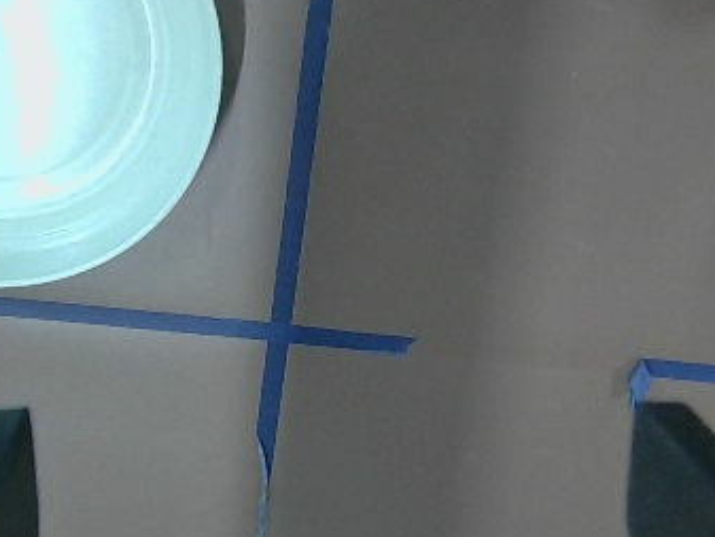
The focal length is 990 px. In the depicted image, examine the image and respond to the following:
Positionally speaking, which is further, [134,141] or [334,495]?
[334,495]

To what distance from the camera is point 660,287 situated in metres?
0.460

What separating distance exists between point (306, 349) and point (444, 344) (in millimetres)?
63

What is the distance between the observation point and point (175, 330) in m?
0.455

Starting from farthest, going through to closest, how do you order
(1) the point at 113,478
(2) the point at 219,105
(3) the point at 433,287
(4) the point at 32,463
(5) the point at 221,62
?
1. (1) the point at 113,478
2. (3) the point at 433,287
3. (2) the point at 219,105
4. (5) the point at 221,62
5. (4) the point at 32,463

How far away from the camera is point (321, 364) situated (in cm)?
46.8

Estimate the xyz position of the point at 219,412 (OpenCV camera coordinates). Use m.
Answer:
(-0.066, 0.069, 0.478)

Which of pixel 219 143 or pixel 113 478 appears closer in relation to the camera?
pixel 219 143

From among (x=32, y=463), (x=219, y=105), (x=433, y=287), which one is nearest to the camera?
(x=32, y=463)

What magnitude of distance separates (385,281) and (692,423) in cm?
31.1

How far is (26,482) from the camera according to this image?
139 millimetres

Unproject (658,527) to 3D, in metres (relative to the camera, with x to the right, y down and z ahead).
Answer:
(0.041, 0.035, 0.143)

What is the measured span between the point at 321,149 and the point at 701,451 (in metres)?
0.301

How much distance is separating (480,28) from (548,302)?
131 mm

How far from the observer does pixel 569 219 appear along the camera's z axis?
1.451ft

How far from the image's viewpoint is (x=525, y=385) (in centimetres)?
48.0

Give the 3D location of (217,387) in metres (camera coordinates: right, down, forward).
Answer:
(-0.066, 0.056, 0.471)

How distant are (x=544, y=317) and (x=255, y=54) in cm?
17.8

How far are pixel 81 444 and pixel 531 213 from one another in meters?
0.240

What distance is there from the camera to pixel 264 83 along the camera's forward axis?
0.405 meters

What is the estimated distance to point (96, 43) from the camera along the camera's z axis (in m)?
0.385

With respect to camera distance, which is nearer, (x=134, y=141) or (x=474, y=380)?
(x=134, y=141)

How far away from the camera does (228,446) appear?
1.596 ft
